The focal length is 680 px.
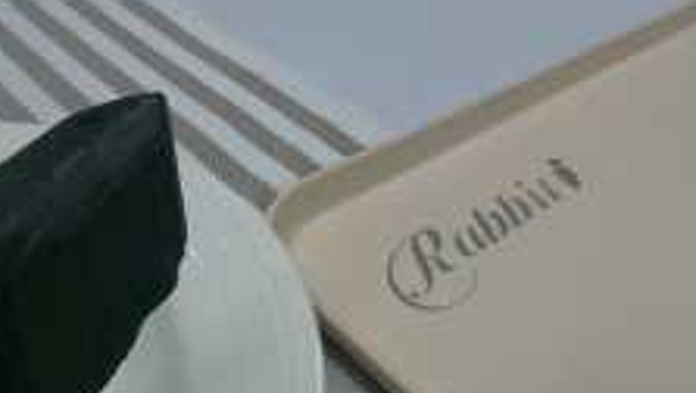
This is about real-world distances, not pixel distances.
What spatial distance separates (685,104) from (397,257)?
184 mm

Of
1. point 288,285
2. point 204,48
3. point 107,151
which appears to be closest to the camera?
point 107,151

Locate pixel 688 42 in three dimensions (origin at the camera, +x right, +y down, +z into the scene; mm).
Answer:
(200, -91, 372)

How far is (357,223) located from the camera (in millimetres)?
241

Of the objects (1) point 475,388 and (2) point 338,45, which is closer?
(1) point 475,388

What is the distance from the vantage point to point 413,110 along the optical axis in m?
0.309

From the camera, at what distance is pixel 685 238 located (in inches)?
9.26

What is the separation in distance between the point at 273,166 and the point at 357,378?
0.105 m

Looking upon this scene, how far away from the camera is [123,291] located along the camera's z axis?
7.8cm

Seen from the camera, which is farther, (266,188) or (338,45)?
(338,45)

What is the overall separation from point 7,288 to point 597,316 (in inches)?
7.15

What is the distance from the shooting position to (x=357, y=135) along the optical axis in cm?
29.1

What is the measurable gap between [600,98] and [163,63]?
0.214 m

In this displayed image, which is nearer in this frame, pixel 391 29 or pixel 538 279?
pixel 538 279

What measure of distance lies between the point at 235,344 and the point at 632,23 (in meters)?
0.347

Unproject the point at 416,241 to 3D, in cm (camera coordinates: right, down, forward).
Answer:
(2.4, 1.5, 23.4)

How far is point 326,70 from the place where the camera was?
0.339 meters

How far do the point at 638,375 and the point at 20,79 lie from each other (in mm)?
286

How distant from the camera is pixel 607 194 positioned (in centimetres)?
25.5

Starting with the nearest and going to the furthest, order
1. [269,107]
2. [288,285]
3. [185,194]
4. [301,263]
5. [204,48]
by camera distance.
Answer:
[288,285], [185,194], [301,263], [269,107], [204,48]

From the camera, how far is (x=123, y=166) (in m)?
0.078

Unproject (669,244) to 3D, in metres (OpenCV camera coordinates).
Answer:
(0.116, 0.018, 0.232)

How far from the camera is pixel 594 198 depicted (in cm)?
25.4
